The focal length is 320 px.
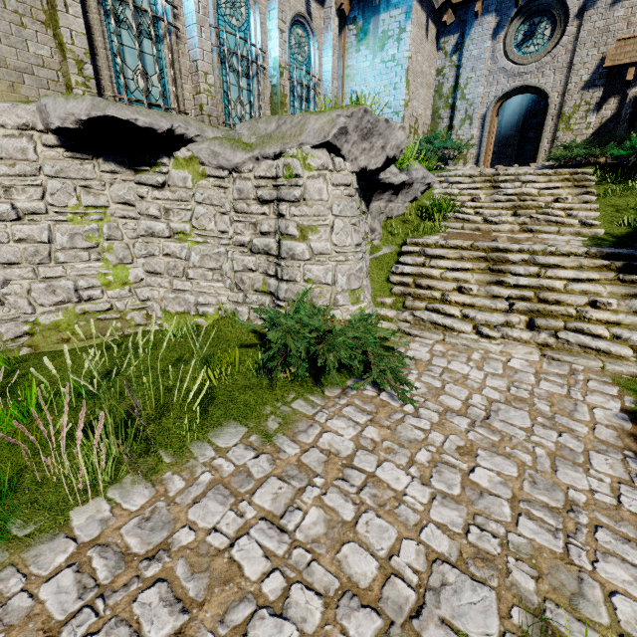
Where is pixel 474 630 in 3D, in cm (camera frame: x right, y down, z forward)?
(110, 221, 226)

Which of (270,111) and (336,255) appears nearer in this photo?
(336,255)

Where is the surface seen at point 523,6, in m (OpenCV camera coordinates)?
(7.48, -11.40, 11.64)

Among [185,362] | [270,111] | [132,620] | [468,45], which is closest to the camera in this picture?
[132,620]

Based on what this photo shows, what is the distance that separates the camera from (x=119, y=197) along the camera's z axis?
634cm

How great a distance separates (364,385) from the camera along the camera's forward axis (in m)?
4.53

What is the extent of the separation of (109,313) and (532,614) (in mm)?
7560

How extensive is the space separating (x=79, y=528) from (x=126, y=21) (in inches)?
387

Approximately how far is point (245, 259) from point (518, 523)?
18.9 feet

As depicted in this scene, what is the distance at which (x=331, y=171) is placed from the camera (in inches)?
222

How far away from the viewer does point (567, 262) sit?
6.80m

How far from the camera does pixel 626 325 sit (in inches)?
225

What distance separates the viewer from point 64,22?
5.98 meters

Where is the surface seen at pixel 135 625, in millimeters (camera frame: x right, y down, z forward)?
(-1229, 2066, 2143)

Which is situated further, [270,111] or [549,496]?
[270,111]

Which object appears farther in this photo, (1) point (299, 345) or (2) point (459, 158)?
(2) point (459, 158)

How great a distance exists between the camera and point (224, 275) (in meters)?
6.70

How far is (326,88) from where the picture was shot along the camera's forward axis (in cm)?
1252

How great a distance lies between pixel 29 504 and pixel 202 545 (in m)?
1.69

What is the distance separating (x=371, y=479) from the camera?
11.1 feet

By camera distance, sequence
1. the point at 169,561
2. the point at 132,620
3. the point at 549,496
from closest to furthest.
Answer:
1. the point at 132,620
2. the point at 169,561
3. the point at 549,496

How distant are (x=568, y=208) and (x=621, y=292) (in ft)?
12.3

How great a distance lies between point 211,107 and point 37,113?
422 centimetres
